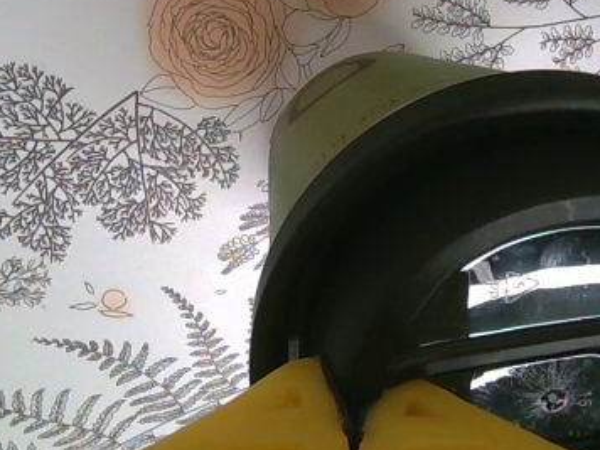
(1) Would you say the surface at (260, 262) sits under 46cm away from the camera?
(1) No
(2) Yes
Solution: 2
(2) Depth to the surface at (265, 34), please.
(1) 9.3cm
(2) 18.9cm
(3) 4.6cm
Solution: 2
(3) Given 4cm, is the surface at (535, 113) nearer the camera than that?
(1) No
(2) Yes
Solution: 1
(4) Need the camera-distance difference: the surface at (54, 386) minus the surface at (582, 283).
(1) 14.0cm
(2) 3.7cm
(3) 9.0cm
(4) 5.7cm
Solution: 1
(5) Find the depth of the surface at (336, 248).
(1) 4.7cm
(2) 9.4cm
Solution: 2
